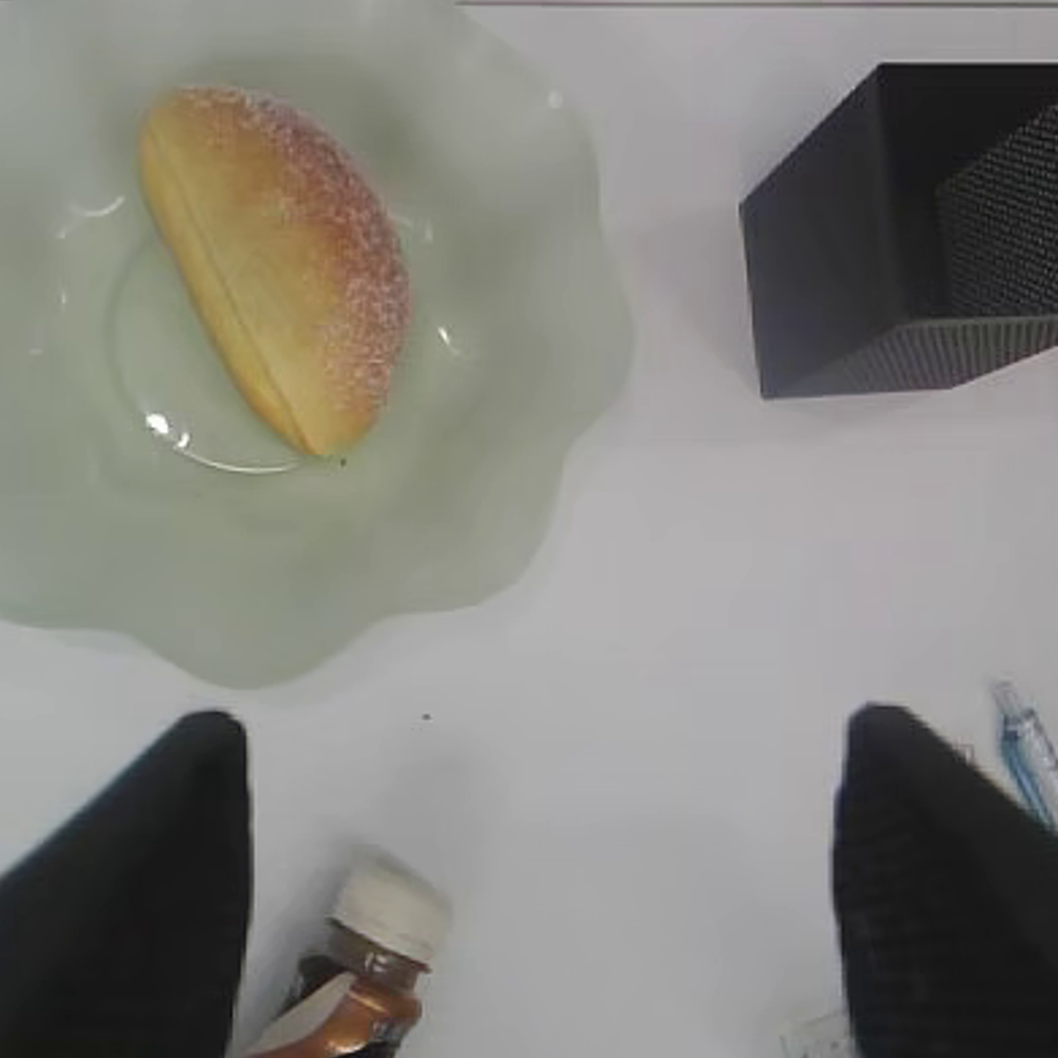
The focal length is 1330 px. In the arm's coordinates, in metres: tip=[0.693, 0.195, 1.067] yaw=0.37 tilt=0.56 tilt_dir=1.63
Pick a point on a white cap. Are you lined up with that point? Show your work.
White cap: at (391, 905)
Where the gripper would land: (342, 711)
Gap right in the picture ≈ 0.013 m
Gap up in the picture ≈ -0.052 m
Picture right, in the arm's axes = (cos(yaw), sin(yaw)) = (cos(0.37), sin(0.37)) = (0.932, 0.362)
Picture up, in the arm's axes = (-sin(yaw), cos(yaw)) = (-0.362, 0.932)
Move = gap right × picture right + gap up × picture up = 0.013 × (0.932, 0.362) + (-0.052) × (-0.362, 0.932) = (0.031, -0.044) m
Target = tip + move = (0.693, 0.195) + (0.031, -0.044) = (0.724, 0.151) m
Distance to move = √(0.031² + (-0.044)²) = 0.054 m
Lined up (within 0.02 m)? 0.054 ≥ 0.02, so no
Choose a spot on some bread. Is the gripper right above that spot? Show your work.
Bread: at (277, 228)
Where the gripper would land: (342, 711)
Gap right in the picture ≈ -0.026 m
Gap up in the picture ≈ 0.134 m
Picture right, in the arm's axes = (cos(yaw), sin(yaw)) = (cos(0.37), sin(0.37)) = (0.932, 0.362)
Picture up, in the arm's axes = (-sin(yaw), cos(yaw)) = (-0.362, 0.932)
Move = gap right × picture right + gap up × picture up = -0.026 × (0.932, 0.362) + 0.134 × (-0.362, 0.932) = (-0.073, 0.115) m
Target = tip + move = (0.693, 0.195) + (-0.073, 0.115) = (0.620, 0.310) m
Distance to move = √((-0.073)² + 0.115²) = 0.136 m
Lined up (within 0.02 m)? 0.136 ≥ 0.02, so no
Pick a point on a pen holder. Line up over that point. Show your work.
Pen holder: at (943, 234)
Where the gripper would land: (342, 711)
Gap right in the picture ≈ 0.200 m
Gap up in the picture ≈ 0.164 m
Picture right, in the arm's axes = (cos(yaw), sin(yaw)) = (cos(0.37), sin(0.37)) = (0.932, 0.362)
Picture up, in the arm's axes = (-sin(yaw), cos(yaw)) = (-0.362, 0.932)
Move = gap right × picture right + gap up × picture up = 0.200 × (0.932, 0.362) + 0.164 × (-0.362, 0.932) = (0.127, 0.225) m
Target = tip + move = (0.693, 0.195) + (0.127, 0.225) = (0.820, 0.420) m
Distance to move = √(0.127² + 0.225²) = 0.258 m
Lined up to begin with (within 0.02 m)? 0.258 ≥ 0.02, so no
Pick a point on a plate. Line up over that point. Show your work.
Plate: at (17, 342)
Where the gripper would land: (342, 711)
Gap right in the picture ≈ -0.100 m
Gap up in the picture ≈ 0.109 m
Picture right, in the arm's axes = (cos(yaw), sin(yaw)) = (cos(0.37), sin(0.37)) = (0.932, 0.362)
Picture up, in the arm's axes = (-sin(yaw), cos(yaw)) = (-0.362, 0.932)
Move = gap right × picture right + gap up × picture up = -0.100 × (0.932, 0.362) + 0.109 × (-0.362, 0.932) = (-0.133, 0.065) m
Target = tip + move = (0.693, 0.195) + (-0.133, 0.065) = (0.560, 0.260) m
Distance to move = √((-0.133)² + 0.065²) = 0.148 m
Lined up to begin with (within 0.02 m)? 0.148 ≥ 0.02, so no
